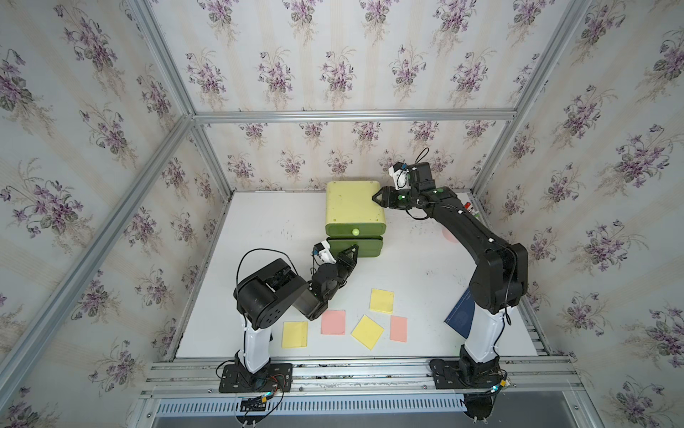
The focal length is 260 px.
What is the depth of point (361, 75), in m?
0.89
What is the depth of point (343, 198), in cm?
89.4
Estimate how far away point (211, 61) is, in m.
0.84
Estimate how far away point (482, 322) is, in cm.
58.1
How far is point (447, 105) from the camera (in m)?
0.97
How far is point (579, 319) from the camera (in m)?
0.77
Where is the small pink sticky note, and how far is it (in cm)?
(398, 327), 85.1 cm
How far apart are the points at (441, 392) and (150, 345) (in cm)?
85.6
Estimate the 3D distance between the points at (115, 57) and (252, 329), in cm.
75.3
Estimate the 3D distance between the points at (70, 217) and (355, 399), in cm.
81.1
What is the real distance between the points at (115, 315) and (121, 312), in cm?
1.5
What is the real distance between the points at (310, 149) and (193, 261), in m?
0.63
